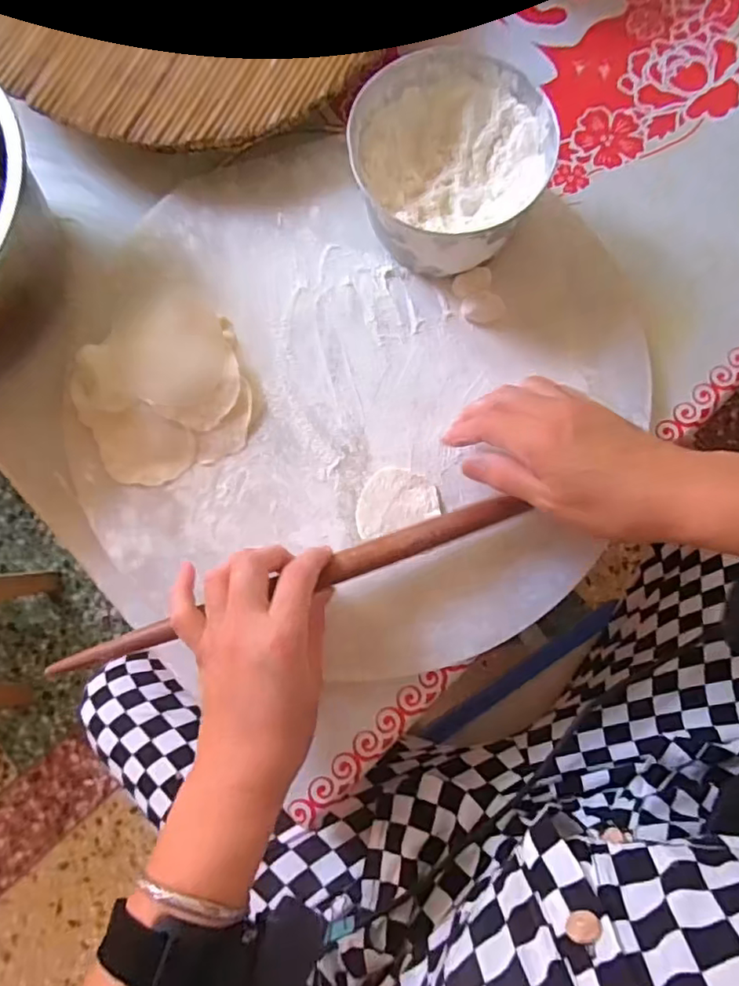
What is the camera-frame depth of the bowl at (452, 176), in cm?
41.9
